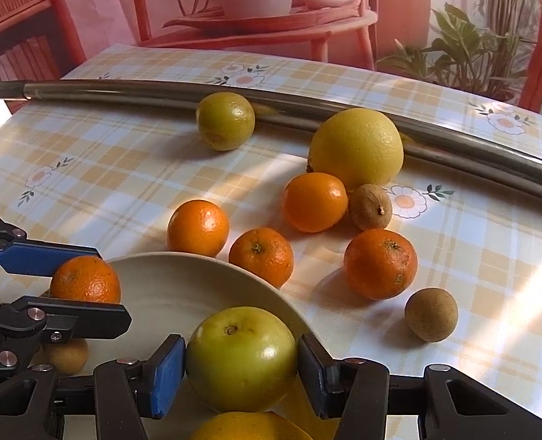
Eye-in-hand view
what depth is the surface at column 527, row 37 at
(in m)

0.633 meters

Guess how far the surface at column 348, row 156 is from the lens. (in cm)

22.8 centimeters

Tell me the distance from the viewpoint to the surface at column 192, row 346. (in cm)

13.2 centimeters

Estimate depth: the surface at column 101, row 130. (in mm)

358 millimeters

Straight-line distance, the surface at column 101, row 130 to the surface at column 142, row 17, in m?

0.341 meters

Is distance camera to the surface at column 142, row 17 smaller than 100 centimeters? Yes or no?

yes

